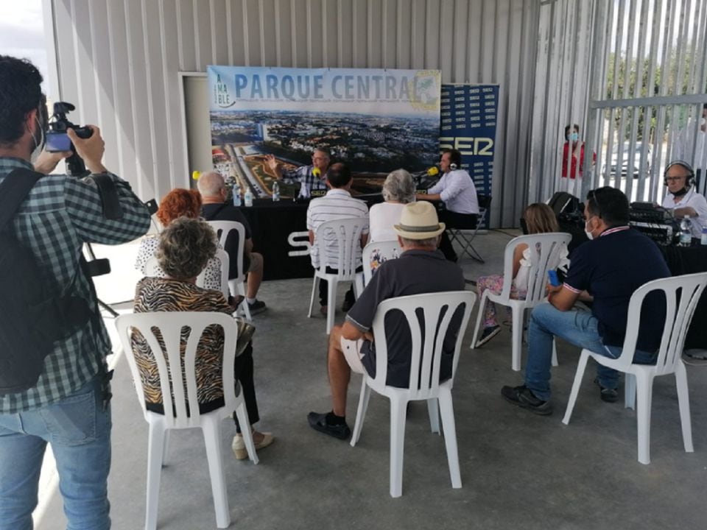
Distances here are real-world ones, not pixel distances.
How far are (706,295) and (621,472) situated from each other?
197 centimetres

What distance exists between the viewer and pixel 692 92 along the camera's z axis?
18.4 ft

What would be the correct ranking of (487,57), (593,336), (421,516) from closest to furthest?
(421,516) → (593,336) → (487,57)

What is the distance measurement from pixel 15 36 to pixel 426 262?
7226mm

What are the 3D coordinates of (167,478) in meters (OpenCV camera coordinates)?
(-0.81, 0.92, 2.53)

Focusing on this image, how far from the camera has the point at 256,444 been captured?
2.71 m

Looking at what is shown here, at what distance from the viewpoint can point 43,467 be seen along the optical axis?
270cm

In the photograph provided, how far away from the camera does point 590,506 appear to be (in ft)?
7.59

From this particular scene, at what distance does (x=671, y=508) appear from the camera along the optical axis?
229cm

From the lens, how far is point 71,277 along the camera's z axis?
145cm

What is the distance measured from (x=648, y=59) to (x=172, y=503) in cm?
638

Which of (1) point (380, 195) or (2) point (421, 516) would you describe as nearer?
(2) point (421, 516)

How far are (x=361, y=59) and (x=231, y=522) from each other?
7.05 meters

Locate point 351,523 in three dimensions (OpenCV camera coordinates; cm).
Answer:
(-1, 99, 222)

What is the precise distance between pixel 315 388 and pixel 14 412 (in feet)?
6.96

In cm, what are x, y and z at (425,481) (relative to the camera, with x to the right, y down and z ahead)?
(31, 93, 248)

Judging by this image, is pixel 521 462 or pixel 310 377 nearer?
pixel 521 462

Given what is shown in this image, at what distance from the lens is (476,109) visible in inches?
334

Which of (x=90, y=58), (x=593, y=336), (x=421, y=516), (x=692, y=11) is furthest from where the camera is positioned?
(x=90, y=58)

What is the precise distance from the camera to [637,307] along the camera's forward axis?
255 cm

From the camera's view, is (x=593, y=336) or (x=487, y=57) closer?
(x=593, y=336)

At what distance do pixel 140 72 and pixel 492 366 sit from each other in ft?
19.5

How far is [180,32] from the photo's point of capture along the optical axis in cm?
740
